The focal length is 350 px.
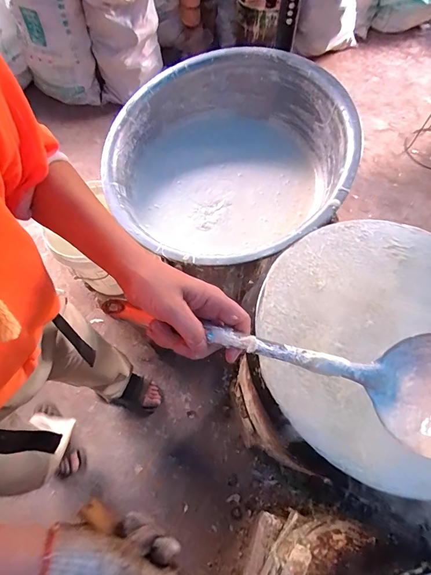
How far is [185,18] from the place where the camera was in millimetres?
1871

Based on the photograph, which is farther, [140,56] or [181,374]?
[140,56]

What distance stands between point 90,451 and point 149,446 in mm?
194

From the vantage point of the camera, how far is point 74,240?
1.245ft

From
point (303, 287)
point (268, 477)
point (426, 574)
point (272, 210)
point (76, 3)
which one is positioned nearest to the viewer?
point (426, 574)

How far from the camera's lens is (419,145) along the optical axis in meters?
1.777

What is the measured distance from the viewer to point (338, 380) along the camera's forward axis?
0.440m

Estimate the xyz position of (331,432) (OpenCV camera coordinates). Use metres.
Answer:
(0.137, 0.171, 0.413)

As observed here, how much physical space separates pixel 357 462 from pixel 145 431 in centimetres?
94.0

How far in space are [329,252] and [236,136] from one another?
59.2 centimetres

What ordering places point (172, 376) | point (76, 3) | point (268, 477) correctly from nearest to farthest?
point (268, 477) < point (172, 376) < point (76, 3)

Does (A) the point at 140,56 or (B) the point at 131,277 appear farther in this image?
(A) the point at 140,56

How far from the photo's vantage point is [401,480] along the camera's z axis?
0.394 metres

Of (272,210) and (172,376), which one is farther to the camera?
(172,376)

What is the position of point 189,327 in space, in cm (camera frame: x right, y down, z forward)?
(-2.2, 3.5, 30.4)

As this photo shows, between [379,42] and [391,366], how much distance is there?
7.965ft

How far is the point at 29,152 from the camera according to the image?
317mm

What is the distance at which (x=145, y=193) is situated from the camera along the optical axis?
0.874 m

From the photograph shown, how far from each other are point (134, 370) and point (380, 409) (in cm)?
107.8

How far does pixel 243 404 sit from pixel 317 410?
0.355 m

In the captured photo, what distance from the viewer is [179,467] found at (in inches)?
44.97

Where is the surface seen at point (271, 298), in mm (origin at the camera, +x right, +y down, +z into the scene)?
(79, 16, 491)

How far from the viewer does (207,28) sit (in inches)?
82.48
